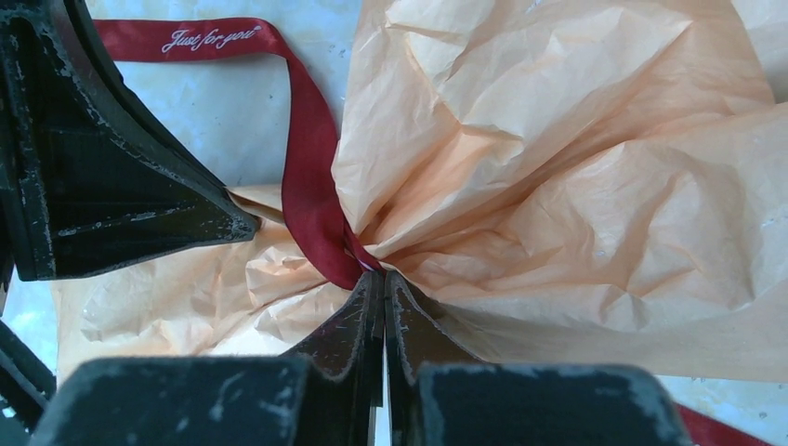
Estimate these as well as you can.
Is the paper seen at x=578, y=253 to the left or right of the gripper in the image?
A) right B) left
A
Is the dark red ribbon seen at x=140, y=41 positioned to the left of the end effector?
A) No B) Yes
B
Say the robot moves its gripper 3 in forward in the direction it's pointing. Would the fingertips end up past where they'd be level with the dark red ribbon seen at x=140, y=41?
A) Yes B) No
B
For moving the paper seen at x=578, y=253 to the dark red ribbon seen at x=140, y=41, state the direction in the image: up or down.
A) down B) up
B
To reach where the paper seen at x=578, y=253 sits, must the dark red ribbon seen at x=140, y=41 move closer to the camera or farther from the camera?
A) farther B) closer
B
